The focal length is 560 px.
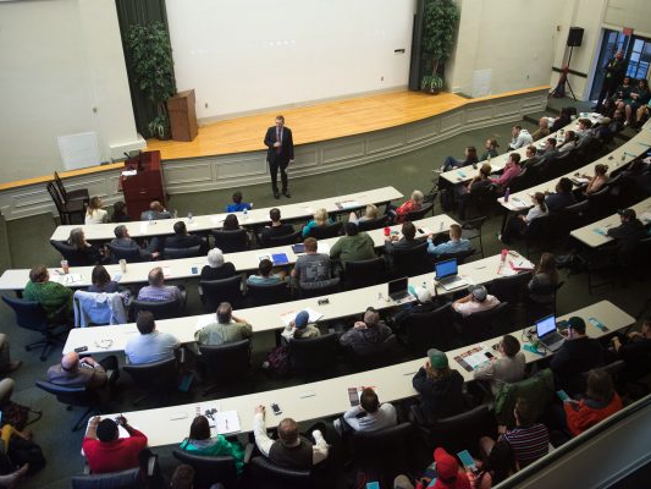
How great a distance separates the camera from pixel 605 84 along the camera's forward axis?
1441 cm

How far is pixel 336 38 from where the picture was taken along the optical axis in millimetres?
13272

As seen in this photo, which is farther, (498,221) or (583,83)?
(583,83)

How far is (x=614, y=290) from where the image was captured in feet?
25.9

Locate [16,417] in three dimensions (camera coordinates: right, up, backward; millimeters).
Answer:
(-3179, -1778, -5790)

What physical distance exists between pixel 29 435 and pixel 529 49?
15.5m

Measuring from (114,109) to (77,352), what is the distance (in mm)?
6104

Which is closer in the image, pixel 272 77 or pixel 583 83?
pixel 272 77

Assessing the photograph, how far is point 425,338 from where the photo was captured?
628cm

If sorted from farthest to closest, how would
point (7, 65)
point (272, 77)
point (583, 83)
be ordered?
point (583, 83), point (272, 77), point (7, 65)

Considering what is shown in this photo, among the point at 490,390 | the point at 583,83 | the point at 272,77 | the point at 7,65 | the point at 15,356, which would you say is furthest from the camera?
the point at 583,83

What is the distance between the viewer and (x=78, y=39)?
393 inches

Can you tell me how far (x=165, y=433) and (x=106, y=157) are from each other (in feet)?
24.6

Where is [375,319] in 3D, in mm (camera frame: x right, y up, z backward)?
(517, -775, -5777)

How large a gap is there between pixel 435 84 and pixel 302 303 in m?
9.82

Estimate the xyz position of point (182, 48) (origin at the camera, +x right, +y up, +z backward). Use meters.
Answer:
(-2.91, 3.99, -11.44)

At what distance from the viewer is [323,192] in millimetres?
11063

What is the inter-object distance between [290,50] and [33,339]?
842 centimetres

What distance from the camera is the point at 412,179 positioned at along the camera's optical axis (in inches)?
457

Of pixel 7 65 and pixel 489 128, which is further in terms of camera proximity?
pixel 489 128

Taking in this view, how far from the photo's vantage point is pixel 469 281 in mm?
6838

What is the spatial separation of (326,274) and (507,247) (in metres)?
3.49

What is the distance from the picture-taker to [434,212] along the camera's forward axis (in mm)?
10219
